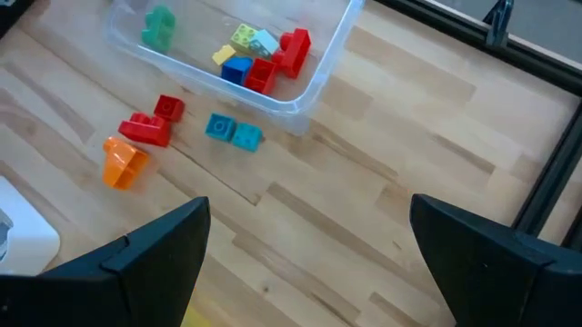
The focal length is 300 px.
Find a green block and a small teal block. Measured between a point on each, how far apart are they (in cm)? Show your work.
Green block: pixel (156, 34), depth ≈ 45.6 cm
Small teal block: pixel (247, 137), depth ≈ 40.6 cm
Difference in the image plane ≈ 22.1 cm
Depth difference = 45.6 - 40.6 = 5.0 cm
Total distance = √(difference in the image plane² + depth difference²) = √(22.1² + 5.0²) = 22.7 cm
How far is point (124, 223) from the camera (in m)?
0.423
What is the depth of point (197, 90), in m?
0.456
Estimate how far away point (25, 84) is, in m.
0.500
